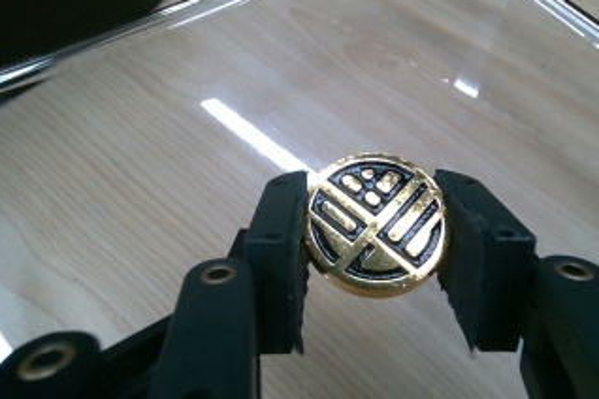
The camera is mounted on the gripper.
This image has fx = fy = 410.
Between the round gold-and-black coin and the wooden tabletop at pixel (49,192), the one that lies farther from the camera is the wooden tabletop.
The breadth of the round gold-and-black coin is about 30 mm.
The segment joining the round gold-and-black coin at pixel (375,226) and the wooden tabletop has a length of 147 mm.
